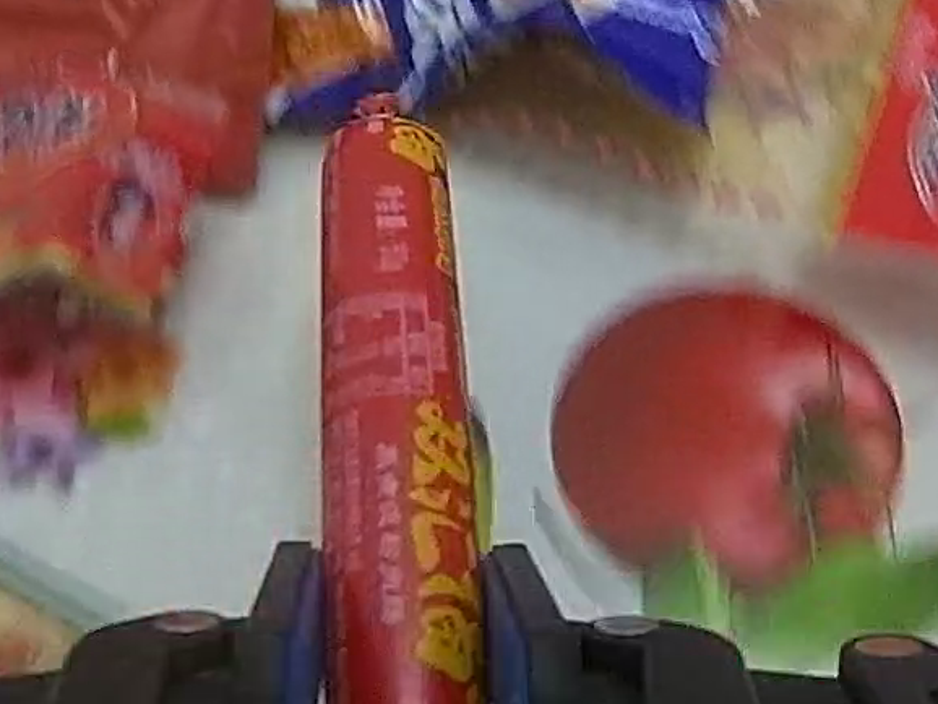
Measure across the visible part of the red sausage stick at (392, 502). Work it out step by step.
Real size ≈ 1.9 cm
Opposite edges: (322, 504), (478, 500)
Size in pixels = sqrt((478 - 322)^2 + (504 - 500)^2) = 156 px
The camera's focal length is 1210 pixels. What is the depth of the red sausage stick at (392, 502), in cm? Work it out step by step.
Distance from the camera = focal length * real size / size in pixels = 1210 * 1.9 / 156 = 14.7 cm
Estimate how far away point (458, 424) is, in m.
0.153
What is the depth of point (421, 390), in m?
0.154
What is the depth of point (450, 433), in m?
0.152
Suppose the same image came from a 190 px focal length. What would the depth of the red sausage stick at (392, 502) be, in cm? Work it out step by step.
Distance from the camera = focal length * real size / size in pixels = 190 * 1.9 / 156 = 2.3 cm
